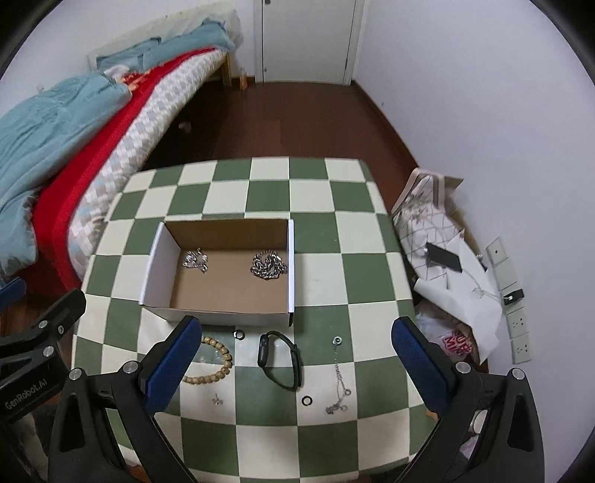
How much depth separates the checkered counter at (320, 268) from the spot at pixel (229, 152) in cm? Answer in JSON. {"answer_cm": 78.9}
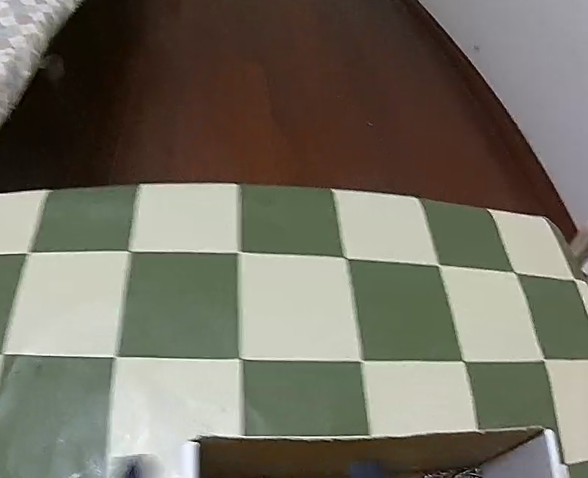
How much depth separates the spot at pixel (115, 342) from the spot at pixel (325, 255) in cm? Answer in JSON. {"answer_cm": 6.8}
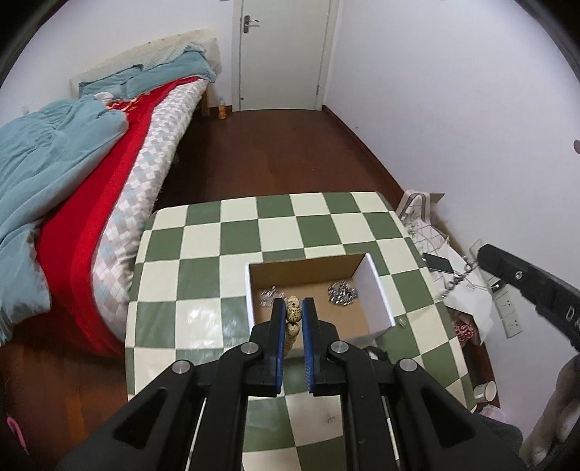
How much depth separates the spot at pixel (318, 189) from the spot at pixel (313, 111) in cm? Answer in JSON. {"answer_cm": 81.1}
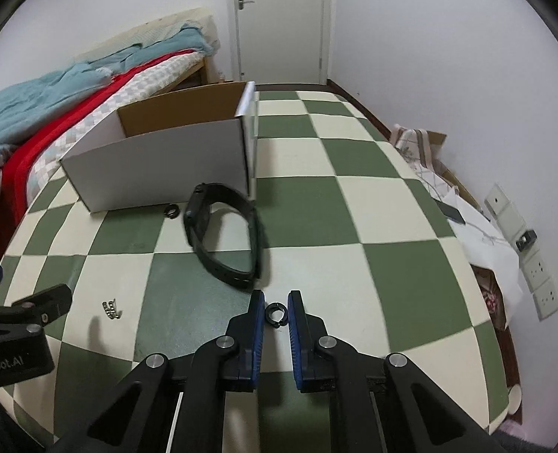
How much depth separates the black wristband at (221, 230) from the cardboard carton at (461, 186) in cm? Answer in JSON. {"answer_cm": 44.0}
